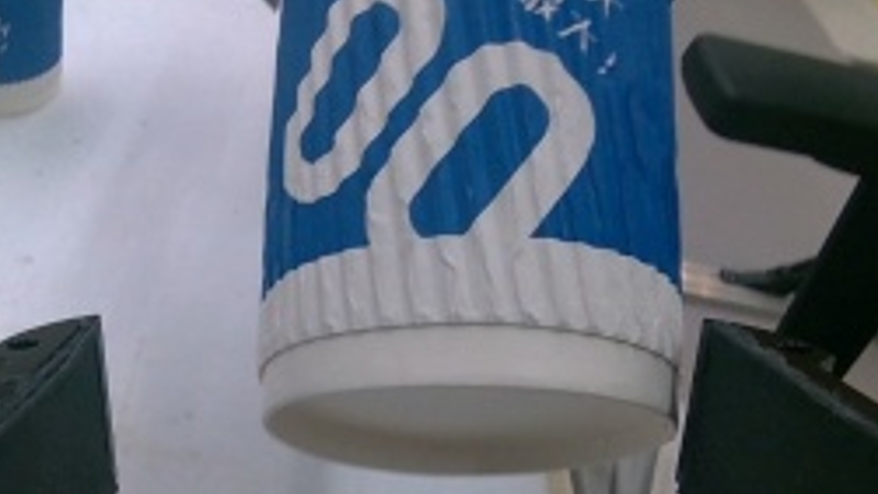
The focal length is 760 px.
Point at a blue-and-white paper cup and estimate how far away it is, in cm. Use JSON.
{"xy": [473, 327], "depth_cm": 9.0}
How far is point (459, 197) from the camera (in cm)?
9.4
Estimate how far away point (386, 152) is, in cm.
9.8
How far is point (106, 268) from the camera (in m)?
0.291
